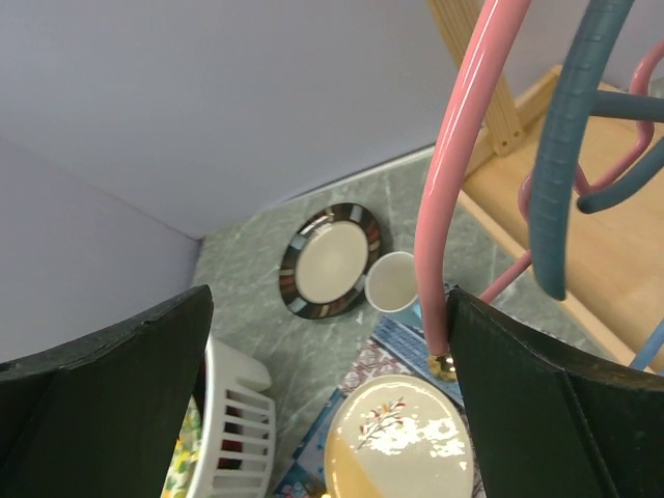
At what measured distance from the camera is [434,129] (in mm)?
710

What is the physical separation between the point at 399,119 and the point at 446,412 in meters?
0.47

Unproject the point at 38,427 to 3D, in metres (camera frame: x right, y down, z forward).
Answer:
(-0.049, 0.030, 0.066)

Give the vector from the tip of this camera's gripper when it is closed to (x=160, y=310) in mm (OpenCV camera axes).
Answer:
(-46, 0, -34)

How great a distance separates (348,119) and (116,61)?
1.216ft

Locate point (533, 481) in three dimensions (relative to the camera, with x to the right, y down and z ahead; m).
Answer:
(0.039, 0.048, 0.082)

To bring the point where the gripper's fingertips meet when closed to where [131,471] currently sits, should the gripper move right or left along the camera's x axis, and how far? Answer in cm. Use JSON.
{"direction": "left", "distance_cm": 4.4}

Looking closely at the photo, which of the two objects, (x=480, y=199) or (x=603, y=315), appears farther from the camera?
(x=480, y=199)

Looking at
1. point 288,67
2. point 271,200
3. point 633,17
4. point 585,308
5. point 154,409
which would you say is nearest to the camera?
point 154,409

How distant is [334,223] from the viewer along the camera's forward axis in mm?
764

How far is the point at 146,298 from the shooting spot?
0.94 metres

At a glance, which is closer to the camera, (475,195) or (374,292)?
(374,292)

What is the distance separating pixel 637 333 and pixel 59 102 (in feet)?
2.95

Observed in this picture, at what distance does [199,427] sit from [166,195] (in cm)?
55.9

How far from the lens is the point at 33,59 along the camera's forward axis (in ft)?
2.02

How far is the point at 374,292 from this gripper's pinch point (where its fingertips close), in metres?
0.39

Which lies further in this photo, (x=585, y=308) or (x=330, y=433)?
(x=330, y=433)

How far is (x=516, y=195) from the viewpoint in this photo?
0.58 m

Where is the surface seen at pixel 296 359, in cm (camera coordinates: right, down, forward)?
(-7.4, 19.1, 69.2)

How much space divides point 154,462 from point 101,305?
2.868 feet

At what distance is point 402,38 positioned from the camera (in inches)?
22.11

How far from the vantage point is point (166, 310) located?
116mm

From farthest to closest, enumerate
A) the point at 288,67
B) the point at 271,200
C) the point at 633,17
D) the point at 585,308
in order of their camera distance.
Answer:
1. the point at 271,200
2. the point at 288,67
3. the point at 633,17
4. the point at 585,308

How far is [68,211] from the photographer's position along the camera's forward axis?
0.84 metres

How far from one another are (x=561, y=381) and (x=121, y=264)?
0.99m

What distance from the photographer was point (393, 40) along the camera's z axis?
566mm

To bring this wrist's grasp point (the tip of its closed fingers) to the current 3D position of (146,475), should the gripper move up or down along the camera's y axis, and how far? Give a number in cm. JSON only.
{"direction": "down", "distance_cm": 3.9}
